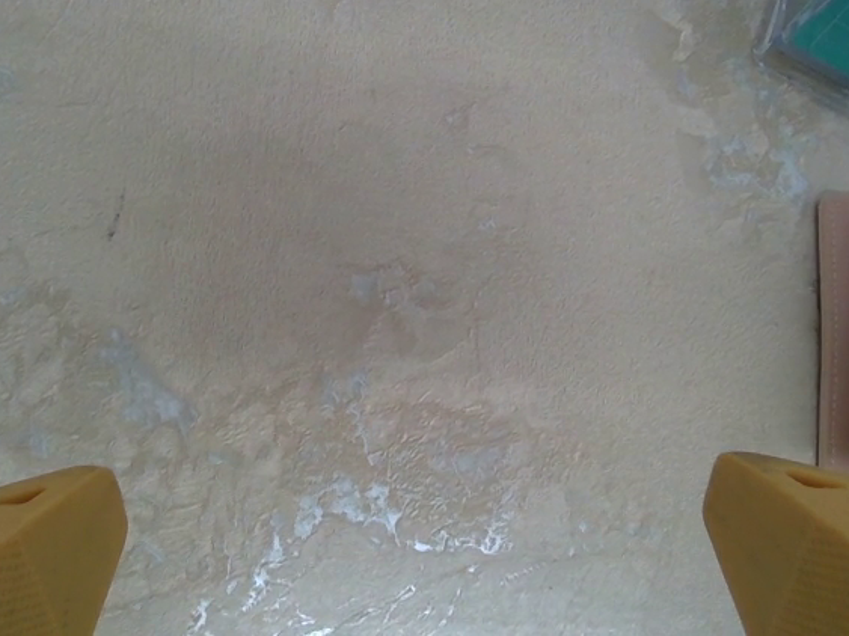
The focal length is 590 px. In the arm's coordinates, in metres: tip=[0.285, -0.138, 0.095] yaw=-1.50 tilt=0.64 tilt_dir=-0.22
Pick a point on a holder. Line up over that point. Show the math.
Holder: pixel (842, 336)
Going straight down, the gripper lands at: (348, 428)
Offset right in the picture ~ 0.172 m
Offset up in the picture ~ 0.030 m
Picture right, in the arm's axes = (cos(yaw), sin(yaw)) = (cos(-1.50), sin(-1.50)) = (0.071, -0.997)
Picture up, in the arm's axes = (-sin(yaw), cos(yaw)) = (0.997, 0.071)
Move = offset right * picture right + offset up * picture up = 0.172 * (0.071, -0.997) + 0.030 * (0.997, 0.071) = (0.042, -0.169) m
New position = tip + move = (0.285, -0.138) + (0.042, -0.169) = (0.327, -0.307) m
Length of the move = sqrt(0.042**2 + (-0.169)**2) = 0.174 m
Lined up already (within 0.02 m)? 0.174 >= 0.02, so no
